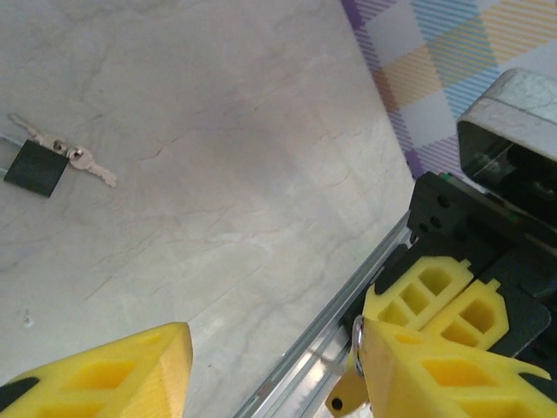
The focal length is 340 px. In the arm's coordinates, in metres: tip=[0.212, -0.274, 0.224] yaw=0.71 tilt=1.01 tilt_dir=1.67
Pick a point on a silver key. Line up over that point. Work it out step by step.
Silver key: at (91, 170)
Where the gripper would land: (79, 328)
Error right in the picture ≈ -0.009 m (as if seen from straight overhead; perspective puts the point's pixel right of the landing spot)
Error up in the picture ≈ 0.116 m
Picture right, in the arm's axes = (cos(yaw), sin(yaw)) = (cos(0.71), sin(0.71)) = (0.758, 0.652)
Picture up, in the arm's axes = (-sin(yaw), cos(yaw)) = (-0.652, 0.758)
Move = error right × picture right + error up × picture up = -0.009 × (0.758, 0.652) + 0.116 × (-0.652, 0.758) = (-0.082, 0.082) m
Goal = tip + move = (0.212, -0.274) + (-0.082, 0.082) = (0.130, -0.192) m
Distance to move = √((-0.082)² + 0.082²) = 0.116 m
Already lined up (within 0.02 m)? 0.116 ≥ 0.02, so no
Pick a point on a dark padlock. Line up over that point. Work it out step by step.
Dark padlock: at (35, 167)
Where the gripper would land: (79, 328)
Error right in the picture ≈ -0.046 m
Error up in the picture ≈ 0.104 m
Picture right, in the arm's axes = (cos(yaw), sin(yaw)) = (cos(0.71), sin(0.71)) = (0.758, 0.652)
Picture up, in the arm's axes = (-sin(yaw), cos(yaw)) = (-0.652, 0.758)
Move = error right × picture right + error up × picture up = -0.046 × (0.758, 0.652) + 0.104 × (-0.652, 0.758) = (-0.103, 0.049) m
Goal = tip + move = (0.212, -0.274) + (-0.103, 0.049) = (0.109, -0.225) m
Distance to move = √((-0.103)² + 0.049²) = 0.114 m
Already lined up (within 0.02 m)? 0.114 ≥ 0.02, so no
